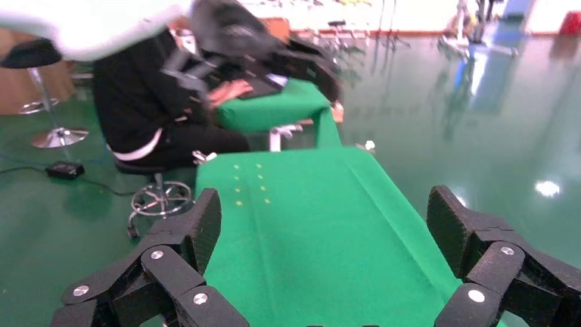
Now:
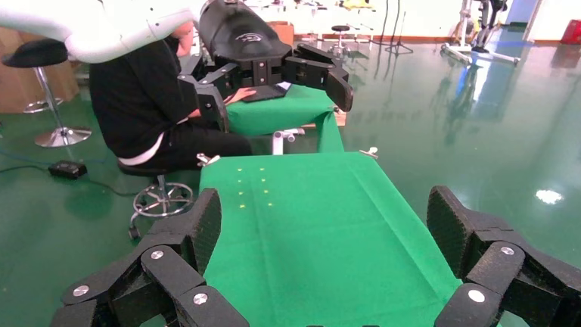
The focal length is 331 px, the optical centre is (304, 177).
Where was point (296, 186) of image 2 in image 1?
[293, 182]
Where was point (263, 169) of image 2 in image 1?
[260, 165]
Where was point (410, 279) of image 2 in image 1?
[408, 273]
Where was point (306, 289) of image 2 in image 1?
[304, 285]
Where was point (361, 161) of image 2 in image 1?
[358, 157]
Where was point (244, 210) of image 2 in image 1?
[241, 206]
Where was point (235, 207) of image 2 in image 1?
[232, 204]
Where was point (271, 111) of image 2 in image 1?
[267, 108]
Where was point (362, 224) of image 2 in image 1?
[360, 219]
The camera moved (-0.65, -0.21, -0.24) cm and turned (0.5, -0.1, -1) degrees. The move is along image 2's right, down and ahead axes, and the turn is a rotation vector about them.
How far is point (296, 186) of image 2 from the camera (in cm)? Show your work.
Same point in image 1: (293, 182)
Lens distortion: small
Without the rotation = (293, 182) rotated by (-0.5, 0.1, 1) degrees = (293, 185)
Disparity in x = 293 - 296 = -3 px, too small to triangulate
Estimated depth ≈ 88.9 cm
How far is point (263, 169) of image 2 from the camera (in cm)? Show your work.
Same point in image 1: (260, 165)
Lens distortion: small
Without the rotation = (260, 165) rotated by (-0.5, 0.1, 1) degrees = (261, 167)
Disparity in x = 261 - 263 = -2 px, too small to triangulate
Estimated depth ≈ 95.7 cm
